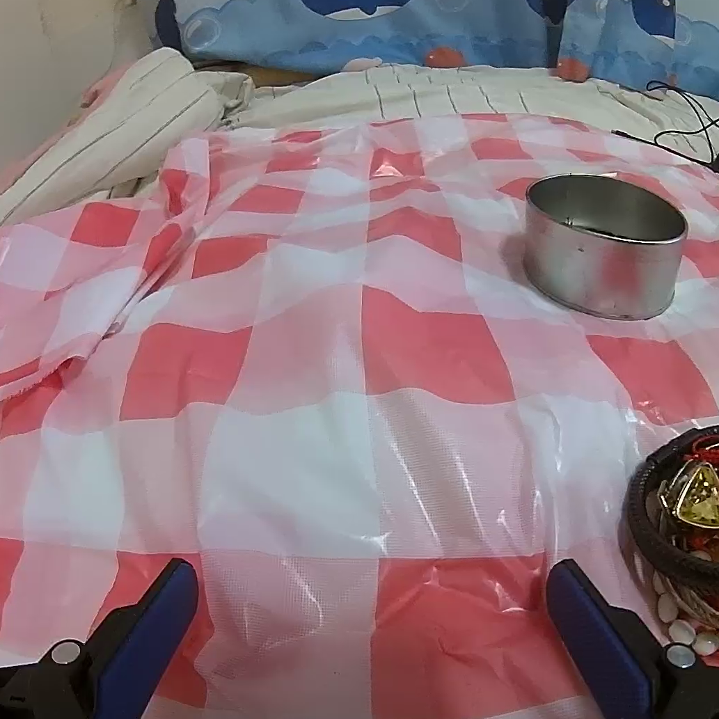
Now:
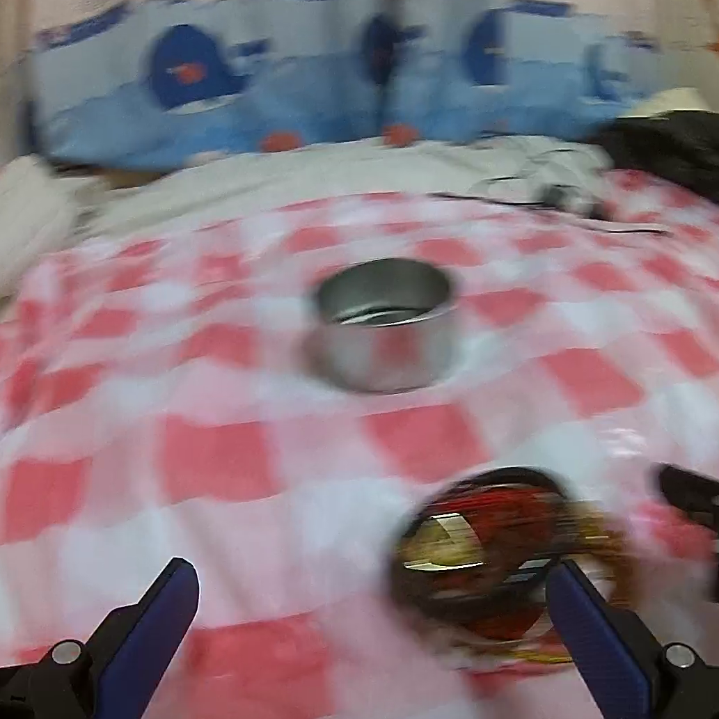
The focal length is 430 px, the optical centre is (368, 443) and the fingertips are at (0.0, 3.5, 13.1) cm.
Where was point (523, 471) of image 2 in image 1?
out of view
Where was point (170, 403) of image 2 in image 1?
[365, 278]
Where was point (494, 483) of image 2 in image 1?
out of view
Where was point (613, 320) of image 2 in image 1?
out of view
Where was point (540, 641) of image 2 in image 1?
out of view
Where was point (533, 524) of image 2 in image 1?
out of view
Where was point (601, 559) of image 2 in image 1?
out of view
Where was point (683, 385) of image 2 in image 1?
out of view
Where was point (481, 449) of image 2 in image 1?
[710, 401]
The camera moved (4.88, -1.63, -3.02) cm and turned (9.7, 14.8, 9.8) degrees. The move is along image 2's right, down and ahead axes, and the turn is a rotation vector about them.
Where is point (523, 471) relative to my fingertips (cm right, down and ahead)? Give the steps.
Same point in image 1: out of view, so can't triangulate
Estimated depth ≈ 17.6 cm
Right of the camera ≈ 6.6 cm
Down from the camera ≈ 1.2 cm
From the fingertips = (right, down, depth) − fingertips = (6.6, 1.2, 17.6) − (0.0, 3.5, 13.1) = (6.6, -2.3, 4.5) cm
Between the fingers? no
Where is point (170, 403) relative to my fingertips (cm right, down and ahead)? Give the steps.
Same point in image 1: (365, 278)
Lens distortion: too large to triangulate
Estimated depth ≈ 21.1 cm
Right of the camera ≈ -10.5 cm
Down from the camera ≈ -2.1 cm
From the fingertips = (right, down, depth) − fingertips = (-10.5, -2.1, 21.1) − (0.0, 3.5, 13.1) = (-10.5, -5.6, 8.0) cm
Between the fingers? no
